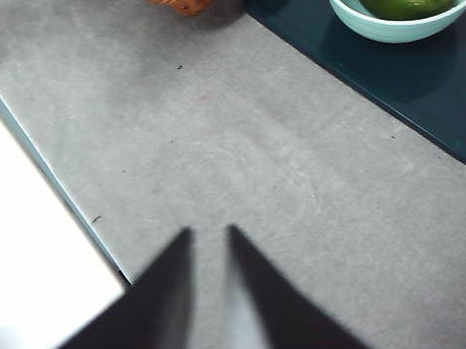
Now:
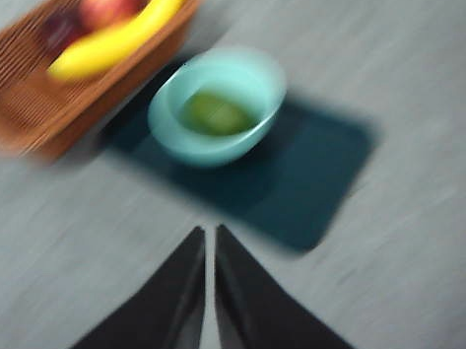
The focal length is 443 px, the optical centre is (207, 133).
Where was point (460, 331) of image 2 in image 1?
out of view
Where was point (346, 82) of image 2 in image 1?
out of view
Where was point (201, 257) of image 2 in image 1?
on the gripper
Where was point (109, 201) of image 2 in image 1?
[253, 69]
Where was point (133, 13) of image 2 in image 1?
out of view
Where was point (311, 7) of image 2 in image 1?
out of view
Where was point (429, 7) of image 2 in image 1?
out of view
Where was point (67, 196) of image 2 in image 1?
[207, 57]
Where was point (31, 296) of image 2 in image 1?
[168, 156]
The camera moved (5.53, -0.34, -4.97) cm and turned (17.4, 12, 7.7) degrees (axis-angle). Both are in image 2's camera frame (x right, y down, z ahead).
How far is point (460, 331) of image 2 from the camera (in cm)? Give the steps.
Same point in image 1: out of view, so can't triangulate
Estimated depth ≈ 32.8 cm
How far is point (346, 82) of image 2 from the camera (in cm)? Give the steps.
Same point in image 1: out of view, so can't triangulate
Estimated depth ≈ 51.1 cm
